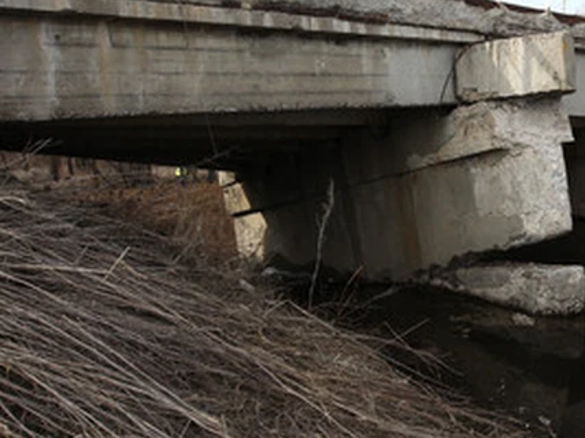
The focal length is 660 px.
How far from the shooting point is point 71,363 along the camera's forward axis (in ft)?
9.66

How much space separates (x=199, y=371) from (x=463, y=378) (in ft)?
10.4

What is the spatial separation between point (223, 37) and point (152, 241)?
1836 mm

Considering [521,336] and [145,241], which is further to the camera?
[521,336]

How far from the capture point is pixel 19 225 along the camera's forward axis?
12.8 ft

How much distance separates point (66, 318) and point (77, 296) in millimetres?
322

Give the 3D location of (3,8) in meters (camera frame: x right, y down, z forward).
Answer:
(-1.82, -1.37, 4.67)

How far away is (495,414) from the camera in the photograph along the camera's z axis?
4.93 metres

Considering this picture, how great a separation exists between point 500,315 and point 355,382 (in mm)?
3721

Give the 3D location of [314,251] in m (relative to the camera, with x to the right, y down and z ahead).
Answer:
(0.37, 0.47, 9.89)

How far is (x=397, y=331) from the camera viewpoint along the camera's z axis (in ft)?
23.6

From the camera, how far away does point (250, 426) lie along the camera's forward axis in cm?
331

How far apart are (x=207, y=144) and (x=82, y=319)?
5232mm

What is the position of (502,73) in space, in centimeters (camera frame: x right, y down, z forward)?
(234, -164, 700)

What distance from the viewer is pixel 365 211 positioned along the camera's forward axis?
881 centimetres

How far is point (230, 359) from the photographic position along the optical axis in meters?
3.73

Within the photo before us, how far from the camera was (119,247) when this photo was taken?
14.6 ft

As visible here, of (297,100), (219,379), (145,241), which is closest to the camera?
(219,379)

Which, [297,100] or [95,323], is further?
[297,100]

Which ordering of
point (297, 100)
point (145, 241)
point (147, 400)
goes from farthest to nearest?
point (297, 100)
point (145, 241)
point (147, 400)

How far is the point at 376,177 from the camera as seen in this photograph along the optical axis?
27.9 feet

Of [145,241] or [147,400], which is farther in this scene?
[145,241]

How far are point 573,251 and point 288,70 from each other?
748cm
